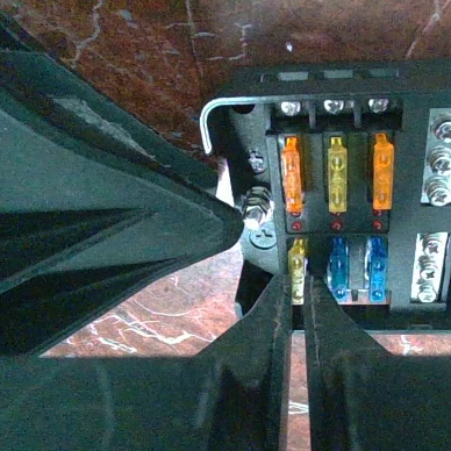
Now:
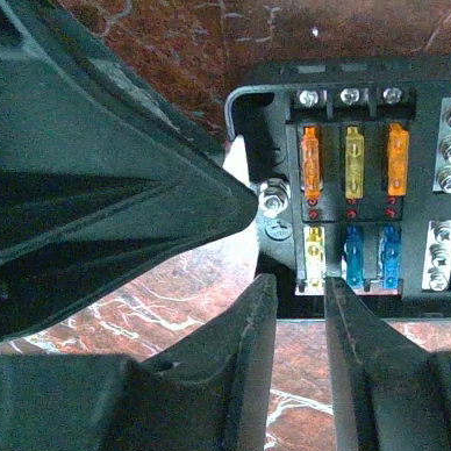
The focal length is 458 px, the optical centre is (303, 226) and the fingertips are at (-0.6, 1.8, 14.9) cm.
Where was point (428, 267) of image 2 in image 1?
[416, 279]
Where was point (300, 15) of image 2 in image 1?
[272, 30]
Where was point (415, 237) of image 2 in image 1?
[403, 249]
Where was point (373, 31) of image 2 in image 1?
[349, 43]
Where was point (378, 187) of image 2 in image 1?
[363, 199]
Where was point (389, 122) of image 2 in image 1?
[375, 133]
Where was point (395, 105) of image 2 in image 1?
[381, 114]
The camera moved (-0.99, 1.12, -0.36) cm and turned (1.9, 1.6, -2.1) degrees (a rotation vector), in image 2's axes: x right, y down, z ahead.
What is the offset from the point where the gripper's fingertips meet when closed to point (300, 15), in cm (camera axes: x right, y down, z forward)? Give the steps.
Match in image 1: (272, 30)
Lens distortion: small
With the camera's turn undone = (272, 30) rotated by (-1.9, -1.6, 2.1) degrees = (266, 46)
Parallax in x = 266 - 300 = -34 px
Pixels from centre = 266 - 303 = -37 px
Depth = (focal length * move right - pixels from centre * move ahead) / parallax = (458 * (-0.99) - (-37) * (-0.36)) / (-34) = (-453.42 - 13.32) / (-34) = -466.74 / (-34) = 13.7 cm
Right of the camera = (x - centre x) * depth / focal length = (300 - 303) * 13.7 / 458 = -0.1 cm
Down from the camera = (y - centre y) * depth / focal length = (15 - 226) * 13.7 / 458 = -6.3 cm
From the fingertips = (right, down, depth) - fingertips = (-0.1, -6.3, 13.7) - (-0.6, 1.8, 14.9) = (0.5, -8.1, -1.2) cm
Between the fingers? no
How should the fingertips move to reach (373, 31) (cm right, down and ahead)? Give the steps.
Match in image 1: (349, 43)
Lens distortion: small
With the camera's turn undone = (349, 43) rotated by (-1.9, -1.6, 2.1) degrees = (342, 62)
Parallax in x = 342 - 373 = -31 px
Pixels from centre = 342 - 303 = 39 px
Depth = (focal length * move right - pixels from centre * move ahead) / parallax = (458 * (-0.99) - 39 * (-0.36)) / (-31) = (-453.42 - (-14.04)) / (-31) = -439.38 / (-31) = 14.2 cm
Right of the camera = (x - centre x) * depth / focal length = (373 - 303) * 14.2 / 458 = 2.2 cm
Down from the camera = (y - centre y) * depth / focal length = (31 - 226) * 14.2 / 458 = -6.0 cm
From the fingertips = (right, down, depth) - fingertips = (2.2, -6.0, 14.2) - (-0.6, 1.8, 14.9) = (2.8, -7.8, -0.7) cm
Between the fingers? no
